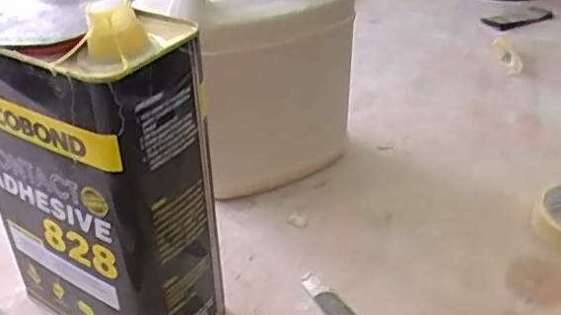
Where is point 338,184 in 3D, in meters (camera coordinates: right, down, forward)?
(0.062, 0.029, 0.676)

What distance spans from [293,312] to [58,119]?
258 millimetres

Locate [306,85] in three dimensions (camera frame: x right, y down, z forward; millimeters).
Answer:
(25, -71, 611)

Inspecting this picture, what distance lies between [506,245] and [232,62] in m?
0.296

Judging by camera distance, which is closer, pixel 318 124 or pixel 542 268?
pixel 542 268

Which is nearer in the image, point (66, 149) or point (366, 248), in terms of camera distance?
point (66, 149)

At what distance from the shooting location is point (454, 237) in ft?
1.935

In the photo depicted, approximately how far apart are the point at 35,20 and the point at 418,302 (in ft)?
1.200

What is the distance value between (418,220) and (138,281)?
313 millimetres

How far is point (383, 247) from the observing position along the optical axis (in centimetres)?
58.4

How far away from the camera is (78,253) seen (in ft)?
1.398

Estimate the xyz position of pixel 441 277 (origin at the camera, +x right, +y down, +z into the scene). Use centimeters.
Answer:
(13.6, 10.2, 54.2)

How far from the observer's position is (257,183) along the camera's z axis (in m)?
0.641

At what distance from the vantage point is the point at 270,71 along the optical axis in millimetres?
588

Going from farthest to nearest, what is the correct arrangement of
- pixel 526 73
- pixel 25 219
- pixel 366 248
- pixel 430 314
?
pixel 526 73
pixel 366 248
pixel 430 314
pixel 25 219

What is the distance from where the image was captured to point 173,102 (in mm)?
371

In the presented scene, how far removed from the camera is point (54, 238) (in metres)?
0.435

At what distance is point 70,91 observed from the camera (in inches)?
13.51

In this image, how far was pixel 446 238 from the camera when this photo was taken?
58.8 cm

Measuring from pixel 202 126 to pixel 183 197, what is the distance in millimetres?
47

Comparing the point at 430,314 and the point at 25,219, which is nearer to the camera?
the point at 25,219

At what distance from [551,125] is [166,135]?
0.553m

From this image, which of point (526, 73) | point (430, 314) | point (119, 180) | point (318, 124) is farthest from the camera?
point (526, 73)
